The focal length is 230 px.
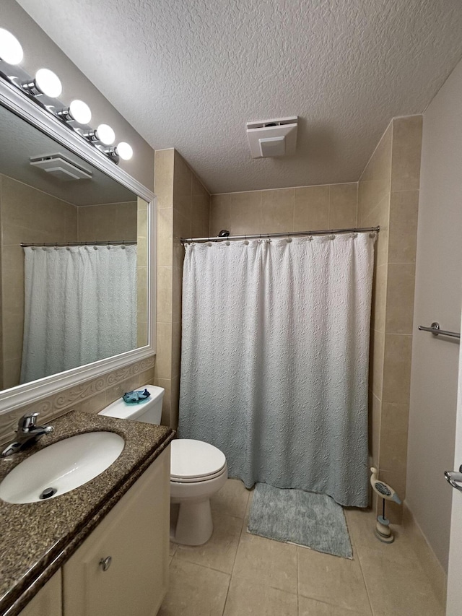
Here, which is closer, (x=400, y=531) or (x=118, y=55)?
(x=118, y=55)

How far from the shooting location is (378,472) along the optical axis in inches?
53.3

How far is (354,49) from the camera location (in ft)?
3.09

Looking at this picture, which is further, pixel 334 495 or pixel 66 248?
pixel 334 495

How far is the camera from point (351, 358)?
1.48 meters

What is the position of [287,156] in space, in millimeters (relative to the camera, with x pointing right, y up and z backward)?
(396, 1060, -1624)

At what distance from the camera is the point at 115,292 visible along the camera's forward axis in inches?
54.6

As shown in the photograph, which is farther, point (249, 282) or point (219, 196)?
point (219, 196)

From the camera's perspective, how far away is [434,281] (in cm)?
110

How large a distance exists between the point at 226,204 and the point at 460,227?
1774 millimetres

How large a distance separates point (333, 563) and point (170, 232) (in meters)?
2.06

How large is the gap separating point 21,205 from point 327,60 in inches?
54.8

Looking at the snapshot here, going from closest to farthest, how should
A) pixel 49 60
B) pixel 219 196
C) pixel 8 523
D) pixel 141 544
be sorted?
pixel 8 523, pixel 141 544, pixel 49 60, pixel 219 196

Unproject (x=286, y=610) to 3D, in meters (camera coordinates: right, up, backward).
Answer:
(0.23, -1.26, -0.97)

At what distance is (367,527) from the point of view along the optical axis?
52.4 inches

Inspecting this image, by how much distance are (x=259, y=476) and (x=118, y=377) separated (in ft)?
3.94

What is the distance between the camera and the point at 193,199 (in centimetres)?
192

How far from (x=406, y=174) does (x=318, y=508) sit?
79.4 inches

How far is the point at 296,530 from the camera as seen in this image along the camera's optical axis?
129 cm

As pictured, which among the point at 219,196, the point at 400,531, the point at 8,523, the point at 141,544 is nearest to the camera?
the point at 8,523

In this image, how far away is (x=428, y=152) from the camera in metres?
1.18

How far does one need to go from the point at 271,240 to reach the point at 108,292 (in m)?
1.08

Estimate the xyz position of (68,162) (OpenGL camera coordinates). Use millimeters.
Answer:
(-740, 666, -1062)
